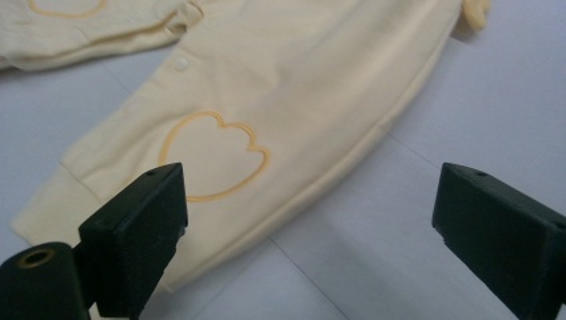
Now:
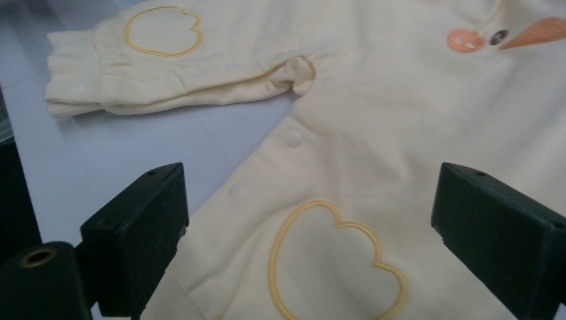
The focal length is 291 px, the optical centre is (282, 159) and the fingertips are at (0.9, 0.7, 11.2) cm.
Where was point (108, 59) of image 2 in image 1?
[9, 19]
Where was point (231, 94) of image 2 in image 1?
[133, 42]
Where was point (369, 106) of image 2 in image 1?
[248, 34]
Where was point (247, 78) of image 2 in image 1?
[146, 26]
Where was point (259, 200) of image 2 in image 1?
[150, 113]
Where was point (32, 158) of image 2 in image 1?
out of view
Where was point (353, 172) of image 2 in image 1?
[232, 85]
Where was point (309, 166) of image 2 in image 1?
[194, 84]
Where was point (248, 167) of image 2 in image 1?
[142, 90]
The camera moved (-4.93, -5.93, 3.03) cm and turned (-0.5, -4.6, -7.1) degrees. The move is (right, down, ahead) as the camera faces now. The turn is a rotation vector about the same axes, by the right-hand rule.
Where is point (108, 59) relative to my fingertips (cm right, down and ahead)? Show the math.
Match in image 1: (9, 19)
Lens distortion: small
Without the rotation = (9, 19) rotated by (0.5, 4.6, 7.1) degrees = (67, -4)
Parallax in y = -4 - 59 = -63 px
Pixels from centre = -4 - 159 = -163 px
Depth = (focal length * move down - pixels from centre * move ahead) / parallax = (291 * (-5.93) - (-163) * 3.03) / (-63) = (-1725.63 - (-493.89)) / (-63) = -1231.74 / (-63) = 19.6 cm
Right of the camera = (x - centre x) * depth / focal length = (108 - 282) * 19.6 / 291 = -11.7 cm
Down from the camera = (y - centre y) * depth / focal length = (59 - 159) * 19.6 / 291 = -6.7 cm
Offset = (right, down, depth) - fingertips = (-11.7, -6.7, 19.6) - (0.9, 0.7, 11.2) = (-12.6, -7.4, 8.4) cm
Between the fingers? no
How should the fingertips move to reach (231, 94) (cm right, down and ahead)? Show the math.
Match in image 1: (133, 42)
Lens distortion: small
Without the rotation = (133, 42) rotated by (0.5, 4.6, 7.1) degrees = (176, 28)
Parallax in y = 28 - 94 = -66 px
Pixels from centre = 28 - 159 = -131 px
Depth = (focal length * move down - pixels from centre * move ahead) / parallax = (291 * (-5.93) - (-131) * 3.03) / (-66) = (-1725.63 - (-396.93)) / (-66) = -1328.7 / (-66) = 20.1 cm
Right of the camera = (x - centre x) * depth / focal length = (231 - 282) * 20.1 / 291 = -3.5 cm
Down from the camera = (y - centre y) * depth / focal length = (94 - 159) * 20.1 / 291 = -4.5 cm
Offset = (right, down, depth) - fingertips = (-3.5, -4.5, 20.1) - (0.9, 0.7, 11.2) = (-4.4, -5.2, 8.9) cm
Between the fingers? no
